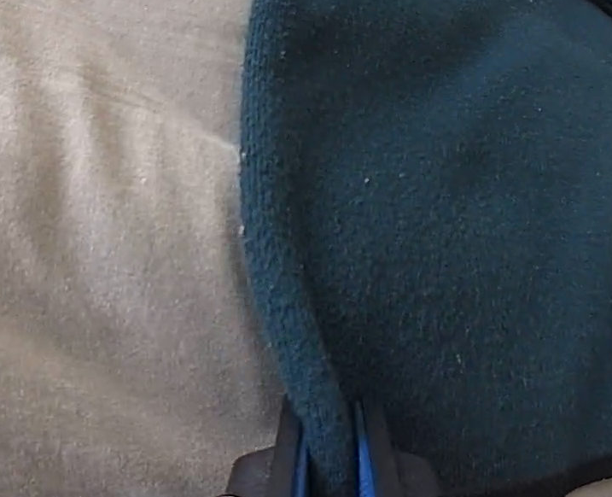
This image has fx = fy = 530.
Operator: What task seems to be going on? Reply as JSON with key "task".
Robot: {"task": "gripping the edge of a cloth, perhaps to fold or move it"}
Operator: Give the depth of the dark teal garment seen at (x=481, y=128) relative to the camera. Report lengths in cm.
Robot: 19.5 centimetres.
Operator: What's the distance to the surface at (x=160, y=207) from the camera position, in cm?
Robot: 12.6 centimetres.
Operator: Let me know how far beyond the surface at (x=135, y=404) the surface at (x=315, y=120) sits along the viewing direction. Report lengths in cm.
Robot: 5.0 centimetres.
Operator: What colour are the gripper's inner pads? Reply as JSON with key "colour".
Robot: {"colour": "blue"}
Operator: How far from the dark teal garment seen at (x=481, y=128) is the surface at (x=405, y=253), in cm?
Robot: 7.5 centimetres.
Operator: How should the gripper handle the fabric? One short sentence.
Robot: Pinch the folded edge firmly and move it slowly so it doesn't slip or bunch up.
